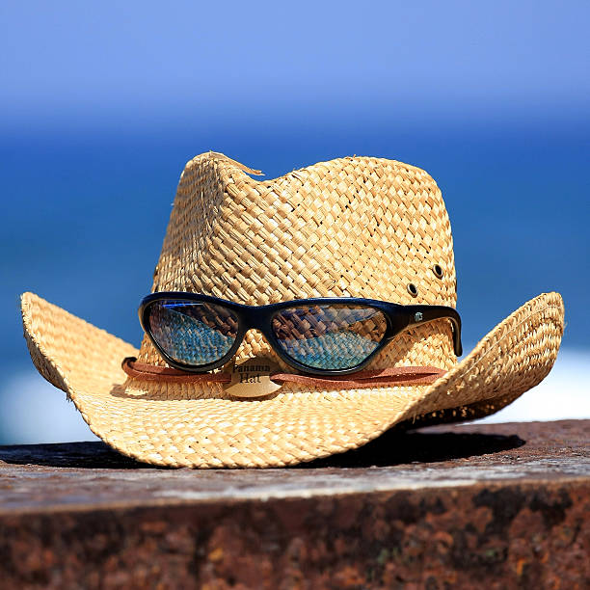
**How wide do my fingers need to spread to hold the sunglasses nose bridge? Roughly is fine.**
2 centimeters

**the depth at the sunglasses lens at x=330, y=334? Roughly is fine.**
61 centimeters

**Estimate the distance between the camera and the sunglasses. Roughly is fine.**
61 centimeters

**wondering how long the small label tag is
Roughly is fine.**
3 centimeters

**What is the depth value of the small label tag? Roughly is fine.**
61 centimeters

